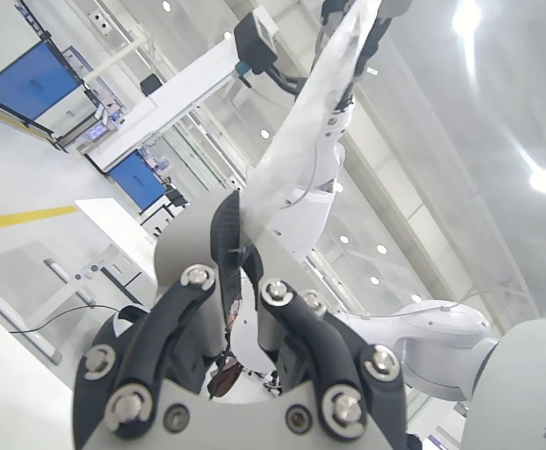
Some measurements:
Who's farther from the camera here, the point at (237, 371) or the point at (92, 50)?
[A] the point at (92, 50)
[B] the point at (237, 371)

A

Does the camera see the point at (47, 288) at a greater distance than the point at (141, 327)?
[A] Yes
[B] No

A

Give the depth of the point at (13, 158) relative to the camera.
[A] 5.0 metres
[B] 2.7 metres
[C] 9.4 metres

B

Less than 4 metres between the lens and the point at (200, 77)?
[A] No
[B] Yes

A

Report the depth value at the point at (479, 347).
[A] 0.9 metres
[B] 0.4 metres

B

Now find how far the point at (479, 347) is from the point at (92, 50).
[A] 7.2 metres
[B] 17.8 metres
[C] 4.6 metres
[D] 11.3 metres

A

